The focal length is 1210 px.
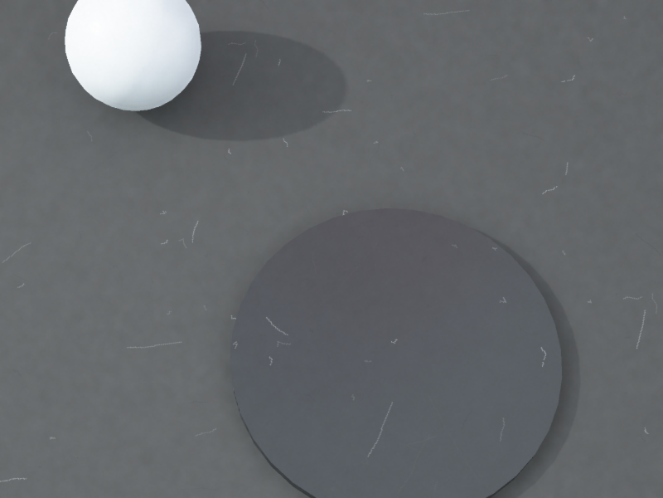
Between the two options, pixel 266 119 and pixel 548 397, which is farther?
pixel 266 119

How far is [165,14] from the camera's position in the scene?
0.370 meters

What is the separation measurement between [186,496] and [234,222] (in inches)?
3.48

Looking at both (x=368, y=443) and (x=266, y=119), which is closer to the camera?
(x=368, y=443)

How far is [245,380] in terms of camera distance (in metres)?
0.355

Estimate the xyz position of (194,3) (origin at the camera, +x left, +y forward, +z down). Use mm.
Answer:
(48, 420, -85)

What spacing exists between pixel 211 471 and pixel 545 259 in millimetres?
123

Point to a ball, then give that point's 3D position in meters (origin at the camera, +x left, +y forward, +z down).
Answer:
(133, 50), at (0.060, 0.366, -0.060)

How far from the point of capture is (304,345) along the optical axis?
36.0 centimetres

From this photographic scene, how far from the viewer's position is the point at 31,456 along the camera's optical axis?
347 millimetres

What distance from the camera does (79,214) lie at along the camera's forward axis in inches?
15.04

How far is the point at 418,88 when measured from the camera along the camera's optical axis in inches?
16.05

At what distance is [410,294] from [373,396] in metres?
0.035

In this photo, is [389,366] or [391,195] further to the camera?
[391,195]

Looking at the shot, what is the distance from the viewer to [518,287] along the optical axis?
37.1cm

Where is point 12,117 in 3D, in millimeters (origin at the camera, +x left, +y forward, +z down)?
(105, 397, -43)

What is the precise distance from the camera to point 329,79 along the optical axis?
0.408m
